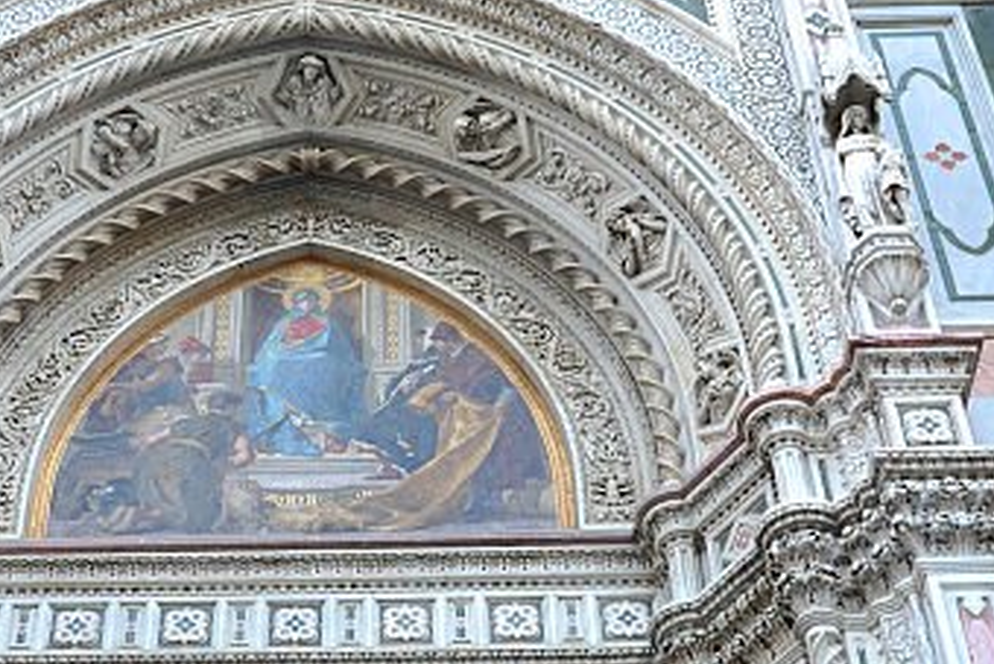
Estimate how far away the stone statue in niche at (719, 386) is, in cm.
929.7
